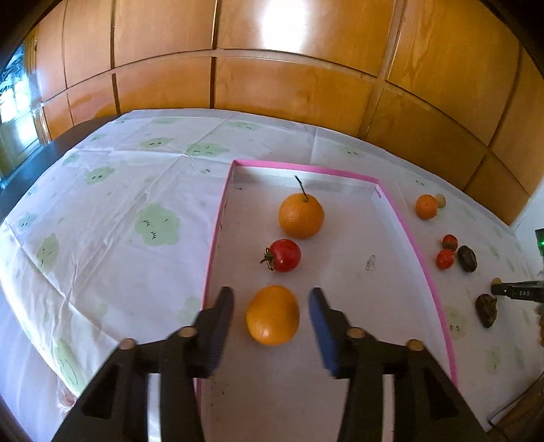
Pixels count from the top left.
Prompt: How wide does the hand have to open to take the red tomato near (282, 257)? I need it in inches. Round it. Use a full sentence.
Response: The real-world width of the red tomato near (282, 257) is close to 1 inch.

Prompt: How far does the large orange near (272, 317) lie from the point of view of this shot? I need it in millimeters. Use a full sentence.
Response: The distance between the lens and the large orange near (272, 317) is 111 millimeters.

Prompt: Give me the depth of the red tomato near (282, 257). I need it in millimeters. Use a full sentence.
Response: Relative to the camera, the red tomato near (282, 257) sits at a depth of 152 millimeters.

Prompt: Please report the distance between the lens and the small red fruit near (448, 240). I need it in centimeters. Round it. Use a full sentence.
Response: The distance from the camera to the small red fruit near (448, 240) is 22 centimeters.

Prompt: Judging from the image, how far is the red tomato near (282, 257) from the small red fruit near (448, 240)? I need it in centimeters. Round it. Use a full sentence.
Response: The segment joining the red tomato near (282, 257) and the small red fruit near (448, 240) has a length of 26 centimeters.

